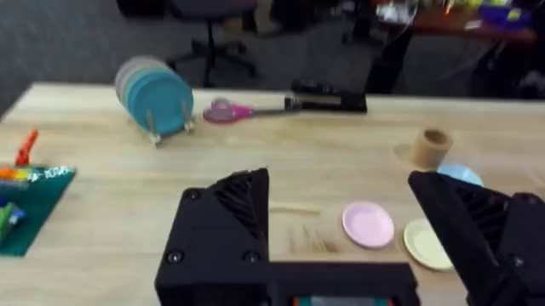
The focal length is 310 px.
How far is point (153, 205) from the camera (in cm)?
48.8
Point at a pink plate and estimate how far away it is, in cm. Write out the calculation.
Pixel: (368, 223)
Edges: (342, 224), (392, 224)
Apparent size = 392 - 342 = 50 px
Actual size ≈ 8.0 cm
Distance = focal length · actual size / apparent size = 310 · 8.0 / 50 = 49.6 cm
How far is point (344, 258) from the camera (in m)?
0.447
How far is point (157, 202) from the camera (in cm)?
49.3
